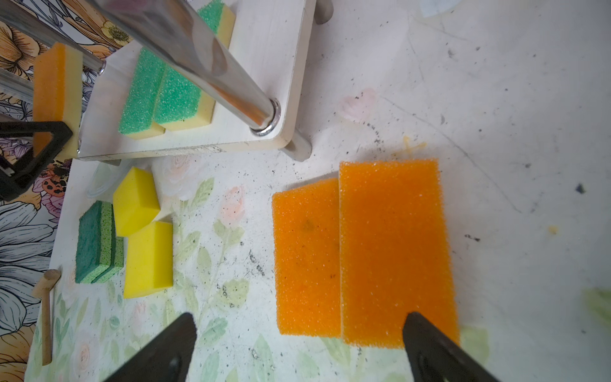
<question>Scanning this photo from top to bottom, which do you reach first, the yellow sponge at 149,276 or the orange sponge at 304,207? Format: JSON</question>
<answer>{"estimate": "the orange sponge"}</answer>
<question>Relative to the yellow sponge at 149,276, does the orange sponge at 304,207 belong to the foreground or the background of the shot? Format: JSON</question>
<answer>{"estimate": "the foreground"}</answer>
<question>If the photo is cropped starting at the upper edge, would the orange sponge at 304,207 be removed before the yellow sponge at 149,276? Format: JSON</question>
<answer>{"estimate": "yes"}</answer>
<question>Counting items across the picture from one side, which side, left or right, should you count from for the yellow sponge at 149,276 to be counted before the orange sponge at 304,207? Format: JSON</question>
<answer>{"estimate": "left"}</answer>
<question>Sweeping your eyes across the image from left to right, which do you reach first, the orange sponge at 304,207 or the yellow sponge at 149,276? Format: JSON</question>
<answer>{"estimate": "the yellow sponge"}</answer>
